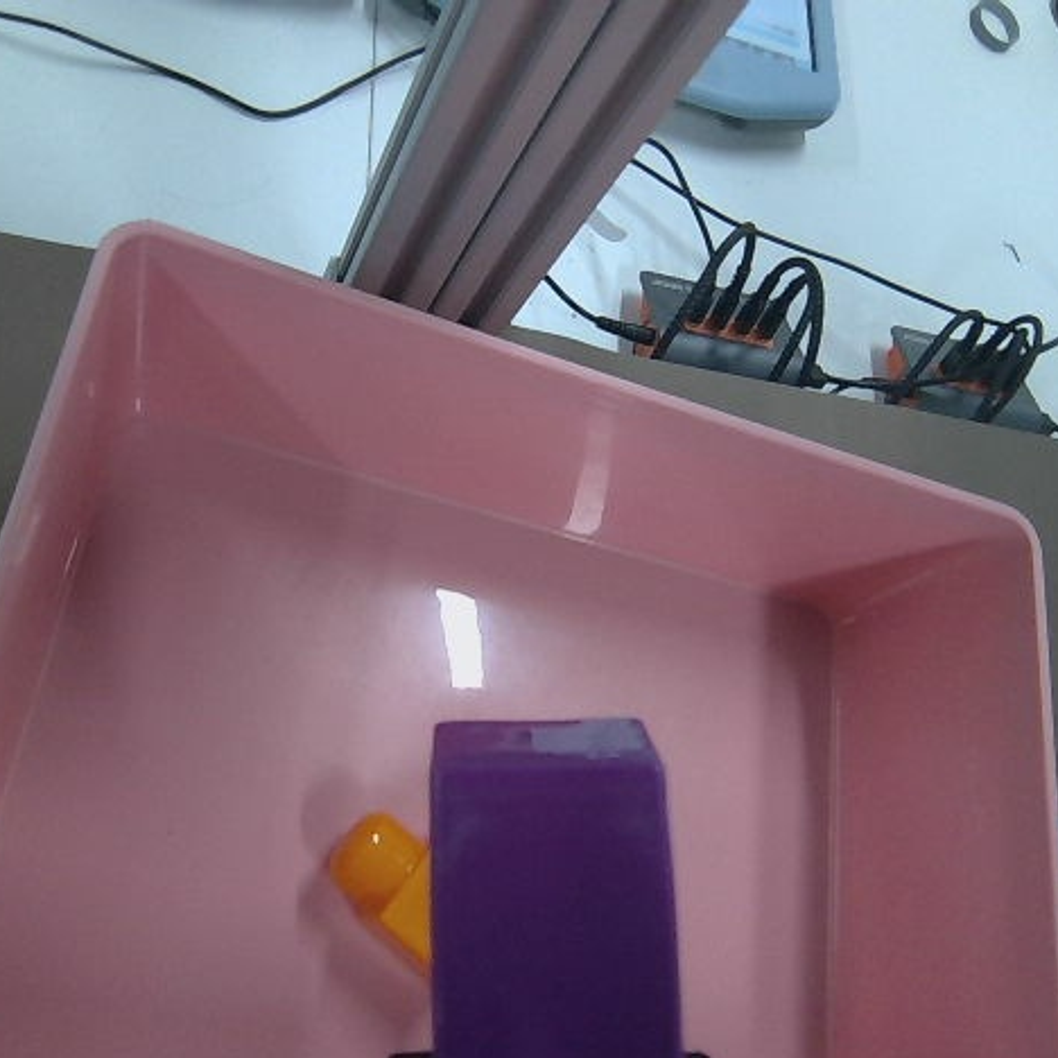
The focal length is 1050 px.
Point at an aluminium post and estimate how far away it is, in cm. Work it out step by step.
Location: (498, 157)
Edge pixels: (425, 53), (607, 190)
Apparent size = sqrt((607 - 425)**2 + (190 - 53)**2) = 228 px
Physical size ~ 6.6 cm
Depth = focal length * physical size / apparent size = 1050 * 6.6 / 228 = 30.4 cm
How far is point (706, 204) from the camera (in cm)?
65.0
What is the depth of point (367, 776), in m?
0.361
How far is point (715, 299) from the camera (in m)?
0.586
